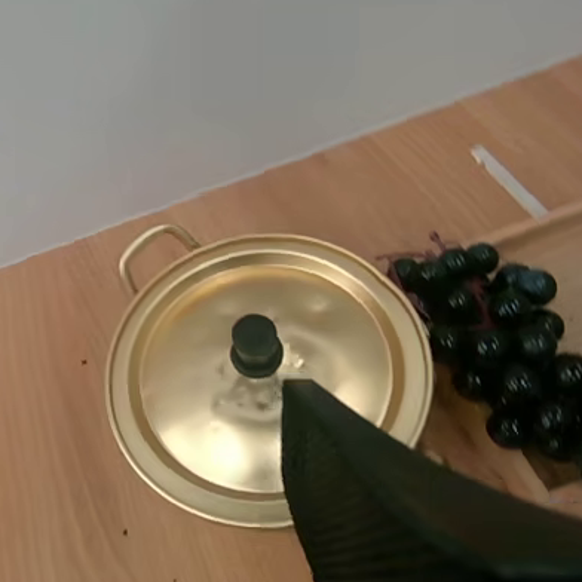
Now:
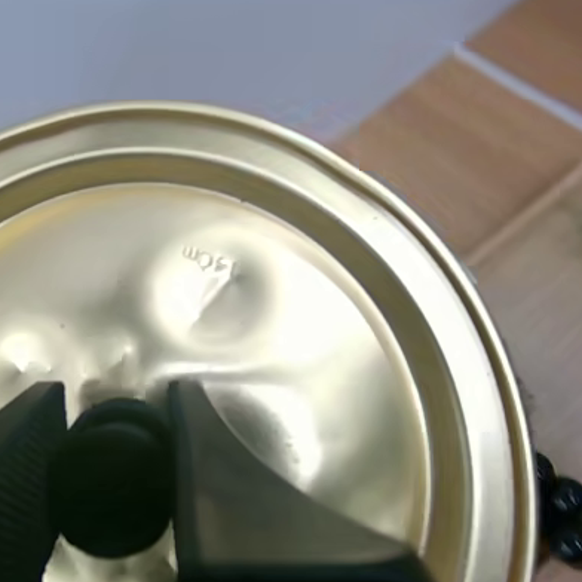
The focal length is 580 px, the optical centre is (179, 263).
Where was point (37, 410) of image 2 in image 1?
on the gripper
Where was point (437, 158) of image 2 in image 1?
[555, 108]
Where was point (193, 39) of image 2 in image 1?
out of view
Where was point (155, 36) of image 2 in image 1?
out of view
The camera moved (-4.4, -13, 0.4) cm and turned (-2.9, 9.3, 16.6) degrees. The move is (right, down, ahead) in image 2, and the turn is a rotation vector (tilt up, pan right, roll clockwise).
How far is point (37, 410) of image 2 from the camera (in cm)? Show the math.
In image 1: it moves with the camera, so can't triangulate
Depth ≈ 10.8 cm
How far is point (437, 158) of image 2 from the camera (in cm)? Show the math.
In image 1: (555, 108)
Lens distortion: small
Corrected for the turn = (555, 108) rotated by (2.9, -9.3, -16.6) degrees = (381, 7)
Shift in y = 7 - 158 = -151 px
Pixels from centre = 7 - 263 = -256 px
Depth = (focal length * move down - pixels from centre * move ahead) / shift = (580 * (-13) - (-256) * 0.4) / (-151) = (-7540 - (-102.4)) / (-151) = -7437.6 / (-151) = 49.3 cm
